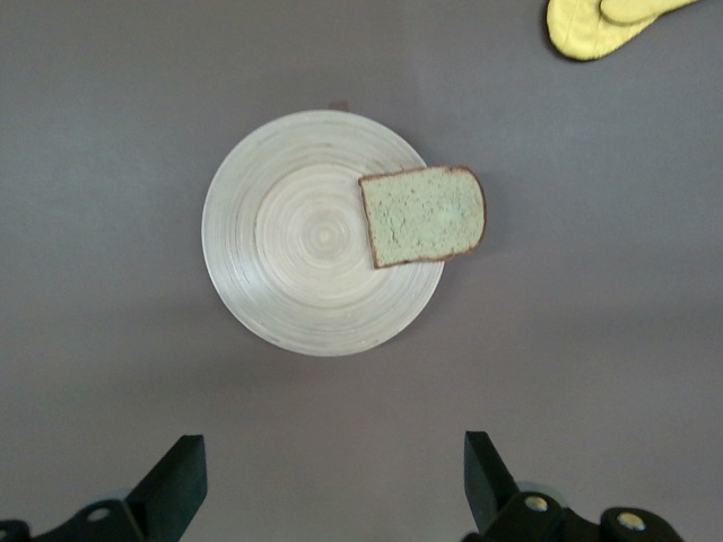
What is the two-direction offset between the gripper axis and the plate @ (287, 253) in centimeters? 9.1 centimetres left, 5.5 centimetres up.
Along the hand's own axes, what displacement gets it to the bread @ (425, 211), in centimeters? 8.0 centimetres right, 10.6 centimetres up, 35.8 centimetres forward.
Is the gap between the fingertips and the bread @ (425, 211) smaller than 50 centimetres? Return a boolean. True
